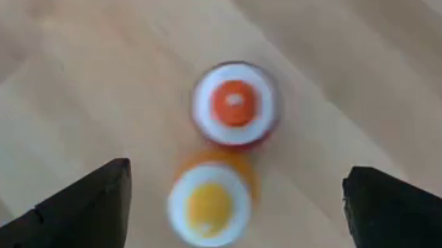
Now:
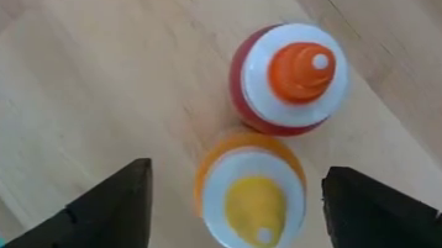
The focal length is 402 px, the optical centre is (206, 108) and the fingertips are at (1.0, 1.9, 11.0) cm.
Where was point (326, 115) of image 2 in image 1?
[262, 132]
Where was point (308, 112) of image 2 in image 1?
[246, 132]
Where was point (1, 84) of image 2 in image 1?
[12, 119]
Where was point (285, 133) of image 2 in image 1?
[236, 148]
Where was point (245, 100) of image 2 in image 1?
[198, 126]
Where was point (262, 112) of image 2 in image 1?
[212, 134]
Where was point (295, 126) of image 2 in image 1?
[238, 143]
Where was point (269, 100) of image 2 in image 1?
[214, 125]
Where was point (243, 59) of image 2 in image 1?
[196, 94]
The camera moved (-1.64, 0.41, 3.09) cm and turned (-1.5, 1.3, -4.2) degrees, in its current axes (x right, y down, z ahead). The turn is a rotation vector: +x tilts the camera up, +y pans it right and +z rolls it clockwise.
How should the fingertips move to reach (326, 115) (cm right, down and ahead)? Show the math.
In image 1: (262, 132)
Lens distortion: small
Corrected for the turn = (262, 132) rotated by (1.5, -1.3, 4.2) degrees = (251, 125)
Parallax in x = 251 - 326 = -75 px
Pixels from centre = 251 - 206 = 45 px
Depth = (focal length · move right - pixels from centre · move ahead) / parallax = (402 · (-1.64) - 45 · 3.09) / (-75) = (-659.28 - 139.05) / (-75) = -798.33 / (-75) = 10.6 cm
Right of the camera = (x - centre x) · depth / focal length = (326 - 206) · 10.6 / 402 = 3.2 cm
Down from the camera = (y - centre y) · depth / focal length = (115 - 108) · 10.6 / 402 = 0.2 cm
Offset = (right, down, depth) - fingertips = (3.2, 0.2, 10.6) - (1.0, 1.9, 11.0) = (2.2, -1.7, -0.4) cm
Between the fingers? maybe
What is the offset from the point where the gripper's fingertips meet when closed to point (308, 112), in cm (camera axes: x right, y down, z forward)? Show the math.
In image 1: (246, 132)
Lens distortion: small
Corrected for the turn = (246, 132) rotated by (1.5, -1.3, 4.2) degrees = (235, 124)
Parallax in x = 235 - 308 = -73 px
Pixels from centre = 235 - 206 = 29 px
Depth = (focal length · move right - pixels from centre · move ahead) / parallax = (402 · (-1.64) - 29 · 3.09) / (-73) = (-659.28 - 89.61) / (-73) = -748.89 / (-73) = 10.3 cm
Right of the camera = (x - centre x) · depth / focal length = (308 - 206) · 10.3 / 402 = 2.6 cm
Down from the camera = (y - centre y) · depth / focal length = (112 - 108) · 10.3 / 402 = 0.1 cm
Offset = (right, down, depth) - fingertips = (2.6, 0.1, 10.3) - (1.0, 1.9, 11.0) = (1.6, -1.8, -0.7) cm
Between the fingers? no
